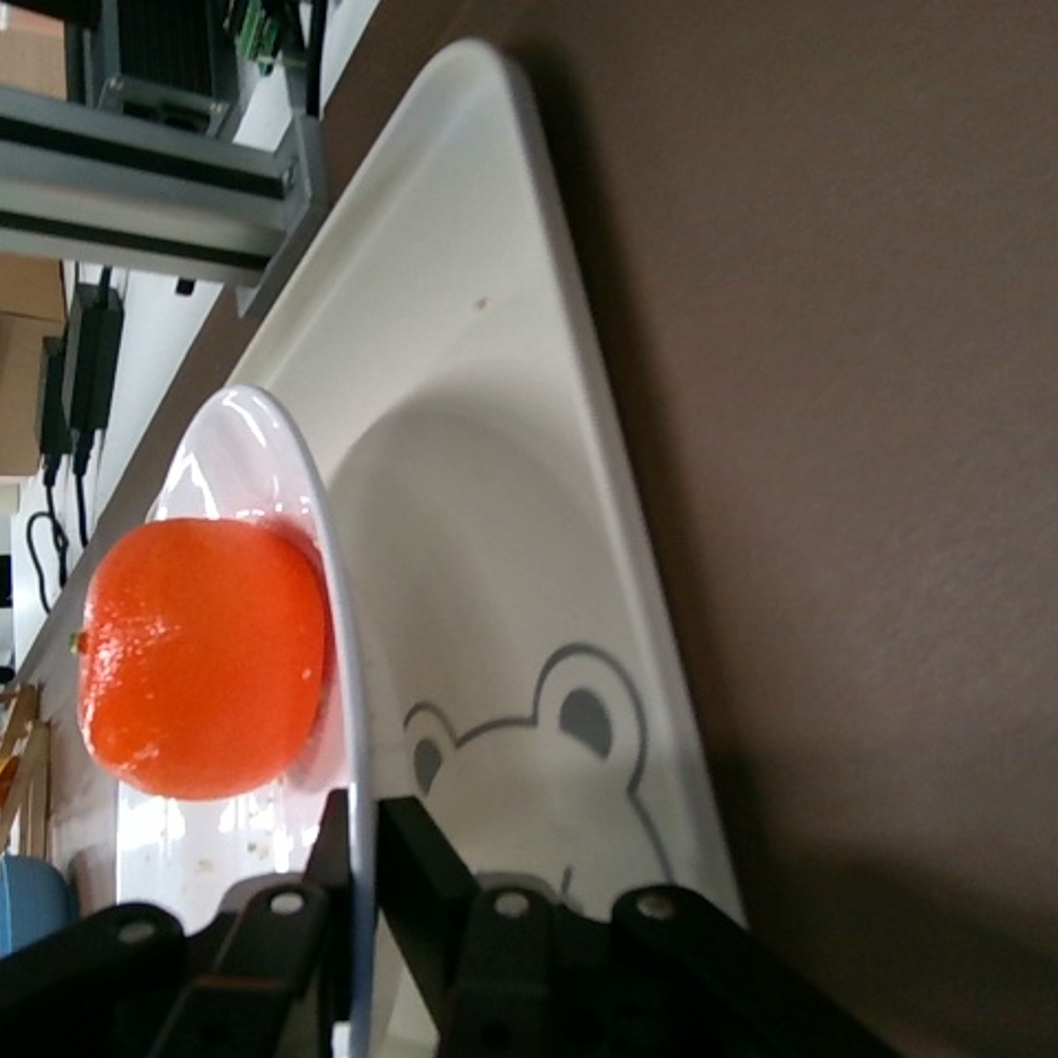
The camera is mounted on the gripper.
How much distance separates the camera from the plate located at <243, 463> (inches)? 9.0 in
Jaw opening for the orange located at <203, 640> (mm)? 58 mm
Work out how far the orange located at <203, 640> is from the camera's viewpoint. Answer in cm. 19.2 cm
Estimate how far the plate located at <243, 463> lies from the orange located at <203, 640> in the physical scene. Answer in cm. 5.7 cm
